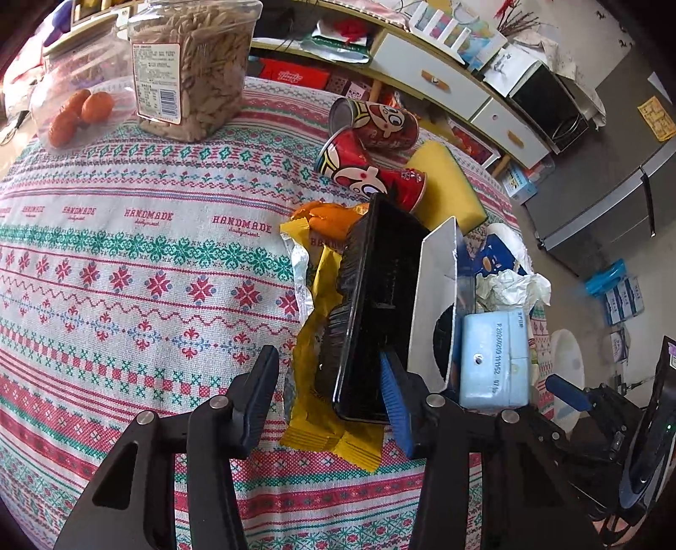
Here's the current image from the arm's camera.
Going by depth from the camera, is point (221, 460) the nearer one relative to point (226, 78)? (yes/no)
yes
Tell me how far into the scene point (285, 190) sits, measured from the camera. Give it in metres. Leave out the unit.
0.188
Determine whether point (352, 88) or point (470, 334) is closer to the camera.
point (470, 334)
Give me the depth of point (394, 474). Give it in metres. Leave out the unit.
0.136
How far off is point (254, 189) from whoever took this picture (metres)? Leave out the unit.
0.177
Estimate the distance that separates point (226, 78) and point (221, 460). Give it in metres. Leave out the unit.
0.252
